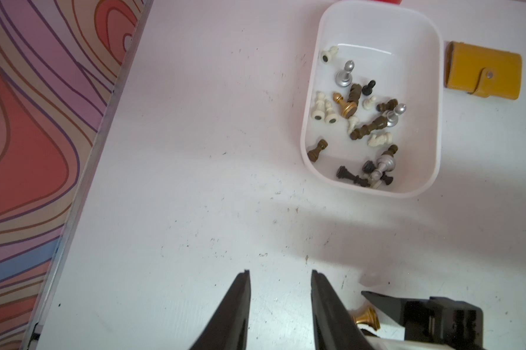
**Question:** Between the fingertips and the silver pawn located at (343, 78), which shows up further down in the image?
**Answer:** The fingertips are further down in the image.

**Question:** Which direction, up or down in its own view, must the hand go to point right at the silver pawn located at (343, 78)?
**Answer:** Up.

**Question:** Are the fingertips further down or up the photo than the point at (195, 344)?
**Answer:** In the photo, the fingertips appear further up.

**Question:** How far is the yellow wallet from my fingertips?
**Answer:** Around 0.422 m to the yellow wallet.

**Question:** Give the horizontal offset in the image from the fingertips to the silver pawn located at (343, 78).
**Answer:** Something like 0.101 m right.

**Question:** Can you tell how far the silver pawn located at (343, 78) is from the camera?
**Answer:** It's 0.306 m away.

